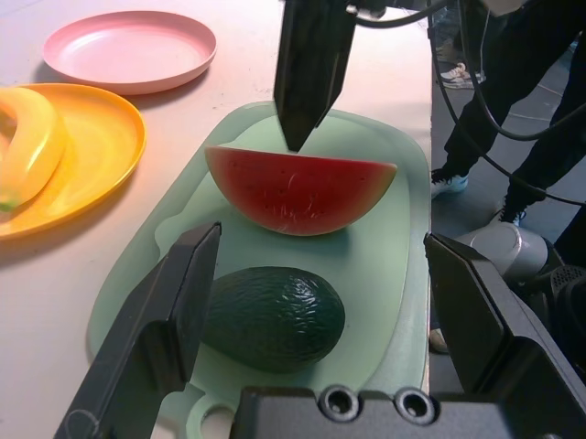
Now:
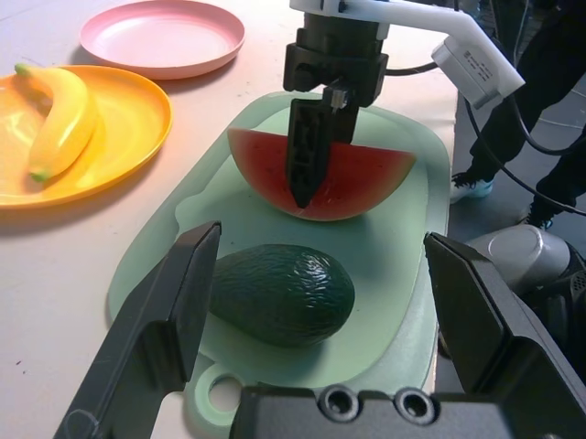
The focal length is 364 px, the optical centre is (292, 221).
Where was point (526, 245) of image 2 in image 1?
[506, 243]
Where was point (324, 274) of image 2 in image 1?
[313, 297]
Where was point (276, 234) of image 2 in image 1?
[260, 252]
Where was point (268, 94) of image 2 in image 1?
[244, 105]
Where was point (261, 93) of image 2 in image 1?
[237, 105]
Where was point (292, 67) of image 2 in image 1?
moved
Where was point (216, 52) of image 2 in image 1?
[188, 64]
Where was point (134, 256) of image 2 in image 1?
[113, 284]
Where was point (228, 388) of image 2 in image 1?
[220, 419]
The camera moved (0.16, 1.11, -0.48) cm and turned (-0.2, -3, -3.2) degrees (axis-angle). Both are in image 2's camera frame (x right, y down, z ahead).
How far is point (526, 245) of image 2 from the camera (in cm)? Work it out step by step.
Same point in image 1: (506, 243)
Lens distortion: small
Corrected for the turn = (506, 243) rotated by (0.2, 3, 3.2) degrees = (531, 255)
Shift in y = 255 - 245 = 10 px
Pixels from centre = 255 - 221 = 34 px
Depth = (focal length * move down - pixels from centre * move ahead) / shift = (364 * 1.11 - 34 * (-0.48)) / 10 = (404.04 - (-16.32)) / 10 = 420.36 / 10 = 42.0 cm
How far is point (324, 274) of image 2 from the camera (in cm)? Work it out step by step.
Same point in image 1: (313, 297)
Lens distortion: small
Corrected for the turn = (313, 297) rotated by (0.2, 3, 3.2) degrees = (328, 298)
Shift in y = 298 - 274 = 24 px
Pixels from centre = 298 - 221 = 77 px
Depth = (focal length * move down - pixels from centre * move ahead) / shift = (364 * 1.11 - 77 * (-0.48)) / 24 = (404.04 - (-36.96)) / 24 = 441 / 24 = 18.4 cm
